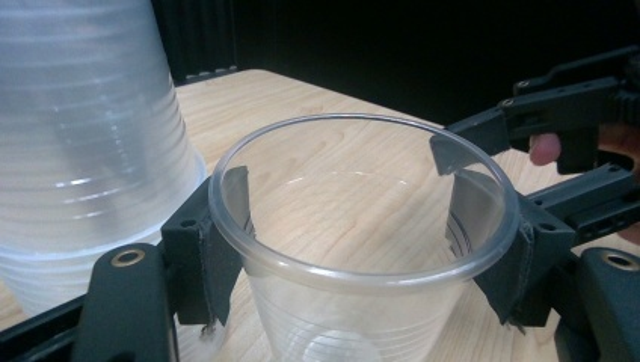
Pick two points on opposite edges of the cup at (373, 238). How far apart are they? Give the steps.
Actual size ≈ 6.0 cm
Opposite edges: (227, 238), (512, 238)
Size in the image = 512 - 227 = 285 px
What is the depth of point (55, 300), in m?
0.099
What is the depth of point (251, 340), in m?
0.165
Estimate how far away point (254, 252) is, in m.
0.065
